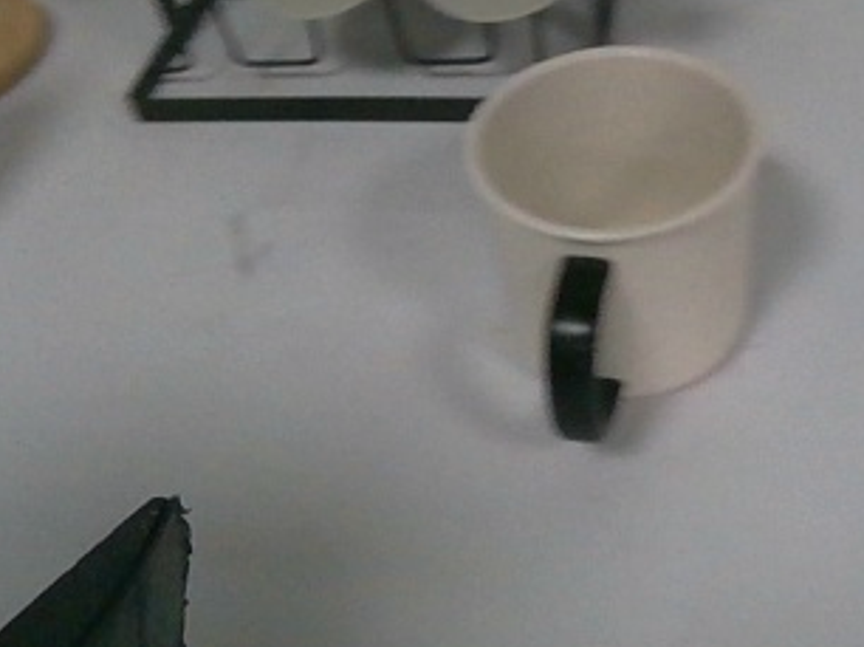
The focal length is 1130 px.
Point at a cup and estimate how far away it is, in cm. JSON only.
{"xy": [611, 159], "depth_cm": 41.9}
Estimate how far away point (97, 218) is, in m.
0.492
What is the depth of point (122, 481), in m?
0.389
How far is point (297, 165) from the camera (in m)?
0.502
